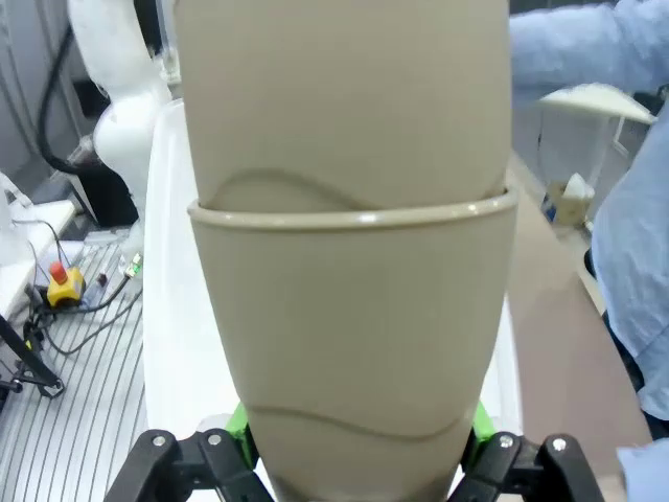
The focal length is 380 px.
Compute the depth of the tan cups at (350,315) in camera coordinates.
6.3 cm

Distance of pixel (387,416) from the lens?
7.3 cm

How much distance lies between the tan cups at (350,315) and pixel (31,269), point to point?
90.6 cm

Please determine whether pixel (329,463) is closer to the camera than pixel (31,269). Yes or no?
yes

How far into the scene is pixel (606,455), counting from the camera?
33.5 cm

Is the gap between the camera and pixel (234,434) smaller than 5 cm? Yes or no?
no

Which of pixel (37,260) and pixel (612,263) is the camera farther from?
pixel (37,260)

